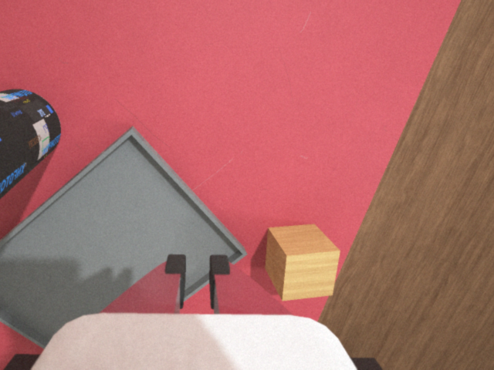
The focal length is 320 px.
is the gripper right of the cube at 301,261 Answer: no
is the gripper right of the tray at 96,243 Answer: yes
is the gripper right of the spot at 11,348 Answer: yes
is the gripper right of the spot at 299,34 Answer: no
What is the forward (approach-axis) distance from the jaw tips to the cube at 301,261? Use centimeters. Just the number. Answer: 12
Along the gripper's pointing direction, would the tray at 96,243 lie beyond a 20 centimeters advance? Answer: no
